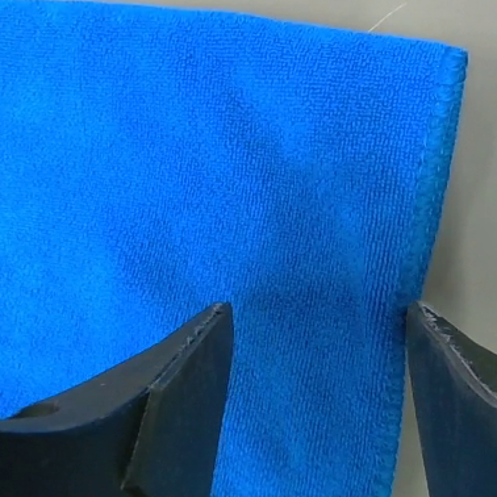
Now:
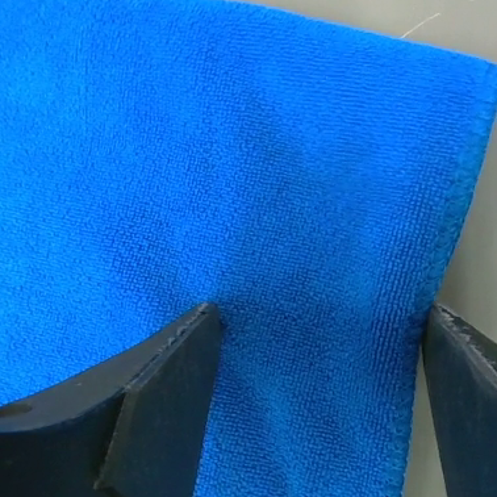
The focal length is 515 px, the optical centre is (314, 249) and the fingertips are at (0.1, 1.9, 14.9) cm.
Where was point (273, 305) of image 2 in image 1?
[268, 290]
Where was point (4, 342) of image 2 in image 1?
[26, 341]
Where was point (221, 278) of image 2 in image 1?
[218, 266]
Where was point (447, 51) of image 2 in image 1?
[407, 40]
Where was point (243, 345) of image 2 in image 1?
[244, 330]
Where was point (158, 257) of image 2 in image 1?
[158, 252]
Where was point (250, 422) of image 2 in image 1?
[250, 401]
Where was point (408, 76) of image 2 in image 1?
[370, 68]
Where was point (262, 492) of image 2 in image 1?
[265, 464]
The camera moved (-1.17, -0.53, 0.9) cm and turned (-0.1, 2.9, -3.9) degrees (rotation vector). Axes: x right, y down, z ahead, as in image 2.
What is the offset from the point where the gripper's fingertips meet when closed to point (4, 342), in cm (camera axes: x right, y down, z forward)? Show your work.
Match in image 1: (26, 341)
Lens distortion: small
With the camera's turn undone = (26, 341) rotated by (0.1, -2.9, 3.9) degrees = (-15, 322)
Shift in y = 322 − 342 = -20 px
Pixels from centre = 322 − 249 = 73 px
Depth = (focal length × move down − pixels from centre × move ahead) ÷ shift = (515 × (-0.53) − 73 × 0.9) ÷ (-20) = (-272.95 − 65.7) ÷ (-20) = -338.65 ÷ (-20) = 16.9 cm
Right of the camera = (x − centre x) × depth ÷ focal length = (4 − 314) × 16.9 ÷ 515 = -10.2 cm
Down from the camera = (y − centre y) × depth ÷ focal length = (342 − 249) × 16.9 ÷ 515 = 3.1 cm
From the fingertips = (right, down, depth) − fingertips = (-10.2, 3.1, 16.9) − (0.1, 1.9, 14.9) = (-10.3, 1.2, 2.0) cm
Is that point where the fingertips would close? no
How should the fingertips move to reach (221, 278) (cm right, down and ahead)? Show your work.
Match in image 1: (218, 266)
Lens distortion: small
With the camera's turn undone = (218, 266) rotated by (0.1, -2.9, 3.9) degrees = (190, 258)
Shift in x = 190 − 221 = -31 px
Pixels from centre = 190 − 314 = -124 px
Depth = (focal length × move right − pixels from centre × move ahead) ÷ shift = (515 × (-1.17) − (-124) × 0.9) ÷ (-31) = (-602.55 − (-111.6)) ÷ (-31) = -490.95 ÷ (-31) = 15.8 cm
Right of the camera = (x − centre x) × depth ÷ focal length = (221 − 314) × 15.8 ÷ 515 = -2.9 cm
Down from the camera = (y − centre y) × depth ÷ focal length = (278 − 249) × 15.8 ÷ 515 = 0.9 cm
From the fingertips = (right, down, depth) − fingertips = (-2.9, 0.9, 15.8) − (0.1, 1.9, 14.9) = (-3.0, -1.0, 0.9) cm
Is that point where the fingertips would close? maybe
